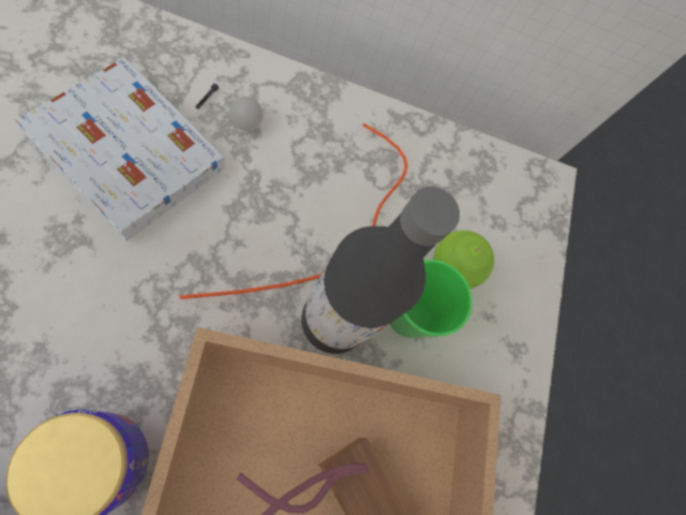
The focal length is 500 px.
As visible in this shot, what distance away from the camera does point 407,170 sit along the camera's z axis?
0.642m

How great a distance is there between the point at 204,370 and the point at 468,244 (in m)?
0.314

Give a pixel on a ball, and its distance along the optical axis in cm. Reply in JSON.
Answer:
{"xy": [245, 113], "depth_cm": 57.8}

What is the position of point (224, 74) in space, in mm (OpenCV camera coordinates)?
(-150, -232, 632)

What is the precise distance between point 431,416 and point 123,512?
1.036 ft

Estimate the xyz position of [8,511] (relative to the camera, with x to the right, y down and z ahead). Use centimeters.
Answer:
(-29.7, 22.5, 44.2)

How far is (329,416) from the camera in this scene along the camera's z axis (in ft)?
1.708

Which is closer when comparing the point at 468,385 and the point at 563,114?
the point at 468,385

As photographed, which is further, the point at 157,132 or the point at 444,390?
the point at 157,132

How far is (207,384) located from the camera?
50.6cm

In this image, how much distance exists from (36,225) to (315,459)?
38.0 centimetres

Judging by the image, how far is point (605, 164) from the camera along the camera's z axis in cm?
182.3

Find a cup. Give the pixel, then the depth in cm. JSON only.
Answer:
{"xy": [437, 304], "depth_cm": 56.6}

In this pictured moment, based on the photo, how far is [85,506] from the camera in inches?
14.49

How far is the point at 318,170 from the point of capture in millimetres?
615

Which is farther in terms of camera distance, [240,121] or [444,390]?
[240,121]

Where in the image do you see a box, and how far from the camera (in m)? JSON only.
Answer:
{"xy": [123, 146], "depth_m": 0.542}

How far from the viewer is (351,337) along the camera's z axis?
0.448m

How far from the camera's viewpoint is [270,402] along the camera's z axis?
0.513 metres

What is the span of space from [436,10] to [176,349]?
498 mm
